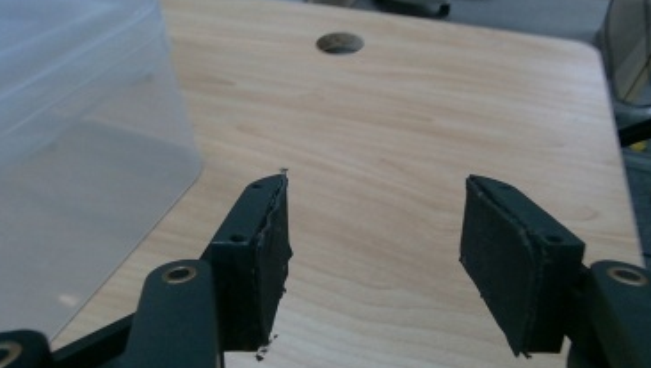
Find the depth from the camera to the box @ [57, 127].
That's 6.5 inches.
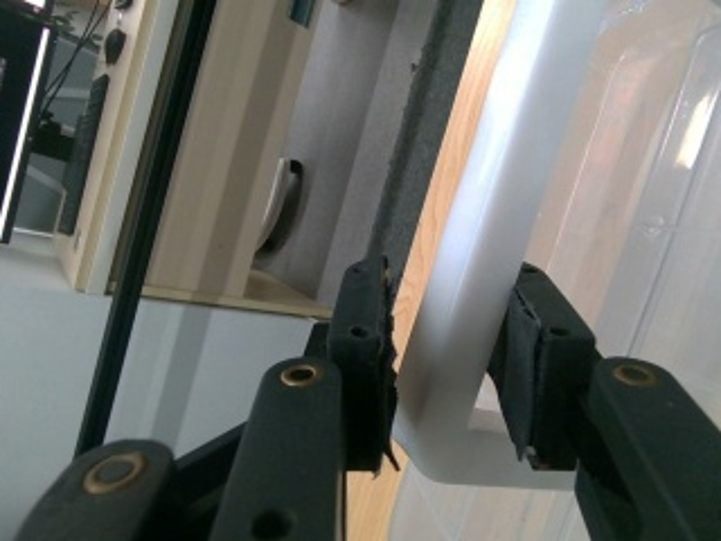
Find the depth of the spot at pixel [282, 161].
That's 72.2 inches.
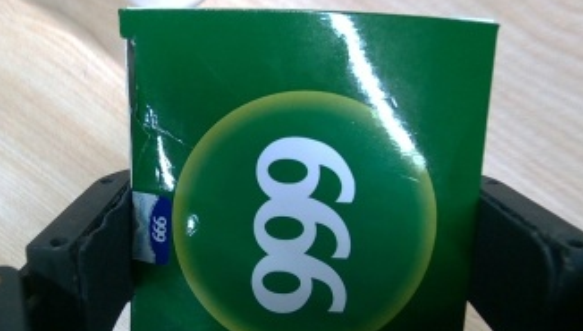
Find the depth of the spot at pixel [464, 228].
That's 3.3 inches.
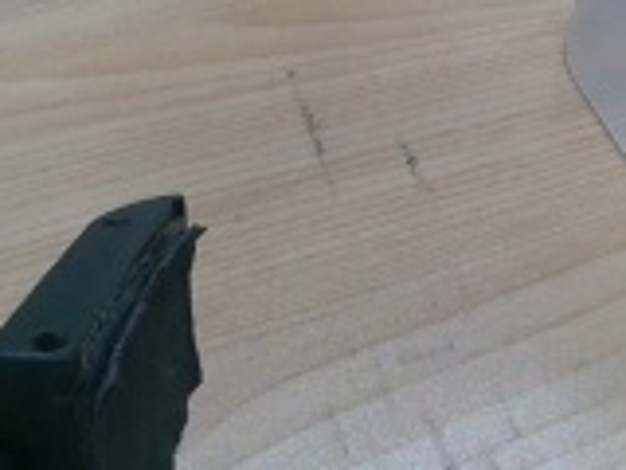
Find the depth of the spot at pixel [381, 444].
That's 7.0 inches.
